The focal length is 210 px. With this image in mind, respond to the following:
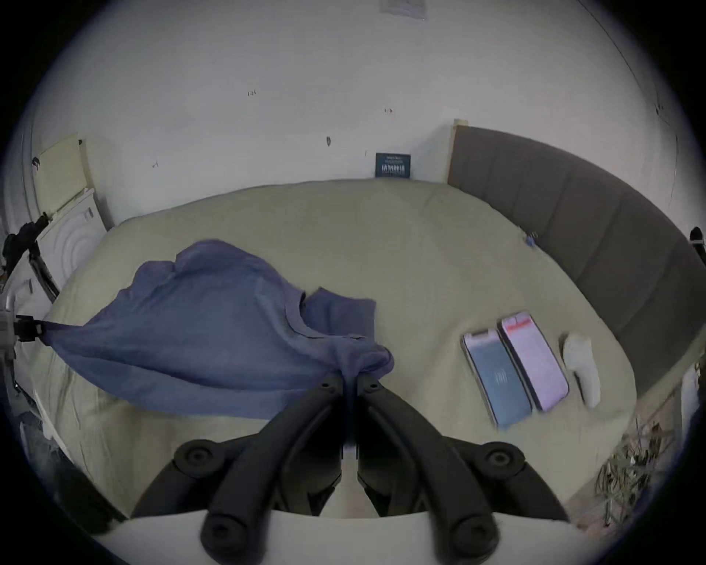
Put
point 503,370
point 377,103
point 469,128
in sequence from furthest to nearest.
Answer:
point 377,103 → point 469,128 → point 503,370

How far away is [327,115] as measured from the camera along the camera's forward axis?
726mm

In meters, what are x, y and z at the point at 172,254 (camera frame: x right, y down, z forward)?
(-0.485, -0.077, 0.420)

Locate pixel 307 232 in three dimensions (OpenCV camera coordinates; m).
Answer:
(-0.108, -0.118, 0.474)

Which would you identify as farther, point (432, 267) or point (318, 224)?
point (318, 224)

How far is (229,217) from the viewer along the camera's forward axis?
22.83 inches

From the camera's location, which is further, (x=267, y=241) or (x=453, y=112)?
(x=453, y=112)

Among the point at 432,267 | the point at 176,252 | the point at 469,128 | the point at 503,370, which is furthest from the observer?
the point at 469,128

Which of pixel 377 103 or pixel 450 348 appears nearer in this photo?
pixel 450 348

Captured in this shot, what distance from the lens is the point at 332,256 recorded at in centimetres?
39.9

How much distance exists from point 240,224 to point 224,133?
2.032 ft

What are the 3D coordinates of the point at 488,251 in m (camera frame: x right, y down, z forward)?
(0.304, -0.072, 0.404)

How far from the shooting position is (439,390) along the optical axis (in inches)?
8.37

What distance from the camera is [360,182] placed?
0.834 metres

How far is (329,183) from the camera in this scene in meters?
0.823

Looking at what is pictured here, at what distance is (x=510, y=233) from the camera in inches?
17.67

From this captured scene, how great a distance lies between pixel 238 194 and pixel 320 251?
655 millimetres

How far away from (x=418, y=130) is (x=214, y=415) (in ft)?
3.837

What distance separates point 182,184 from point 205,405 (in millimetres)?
1182

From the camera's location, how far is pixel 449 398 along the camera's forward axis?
0.204 m

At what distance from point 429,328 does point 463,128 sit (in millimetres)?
921

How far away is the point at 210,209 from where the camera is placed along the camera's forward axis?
668 mm

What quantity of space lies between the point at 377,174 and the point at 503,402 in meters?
1.013
